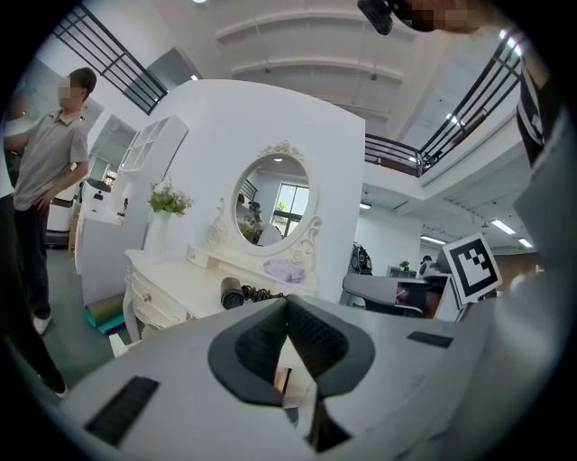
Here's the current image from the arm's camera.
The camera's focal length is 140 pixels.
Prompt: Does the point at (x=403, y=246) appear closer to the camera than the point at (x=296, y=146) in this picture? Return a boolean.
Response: false

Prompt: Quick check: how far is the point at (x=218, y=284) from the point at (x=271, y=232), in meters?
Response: 0.379

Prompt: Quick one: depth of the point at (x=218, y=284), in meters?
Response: 0.507

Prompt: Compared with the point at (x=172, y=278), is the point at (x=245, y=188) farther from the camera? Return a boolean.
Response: true

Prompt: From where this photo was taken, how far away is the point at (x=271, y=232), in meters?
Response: 0.749

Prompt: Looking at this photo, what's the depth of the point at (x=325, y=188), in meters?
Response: 0.738

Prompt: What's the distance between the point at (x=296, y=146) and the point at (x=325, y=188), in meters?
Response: 0.344

